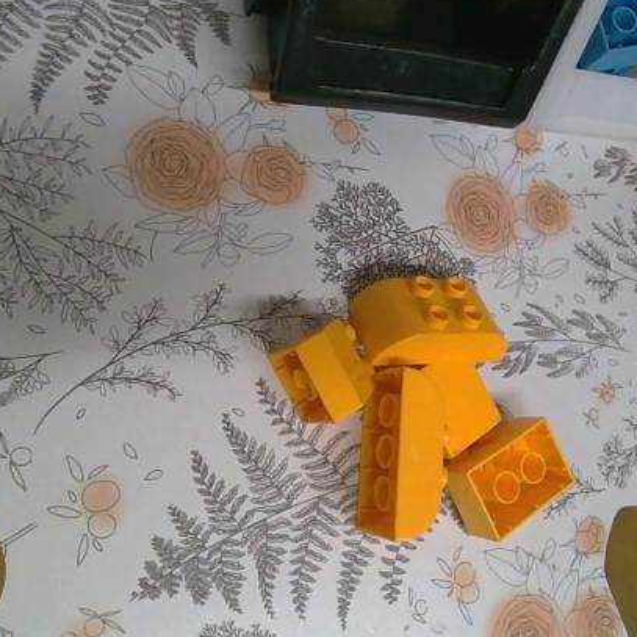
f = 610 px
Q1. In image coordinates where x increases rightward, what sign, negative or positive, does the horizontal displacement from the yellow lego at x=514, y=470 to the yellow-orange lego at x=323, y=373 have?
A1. negative

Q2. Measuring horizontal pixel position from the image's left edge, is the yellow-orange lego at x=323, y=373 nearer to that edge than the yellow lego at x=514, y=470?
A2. yes

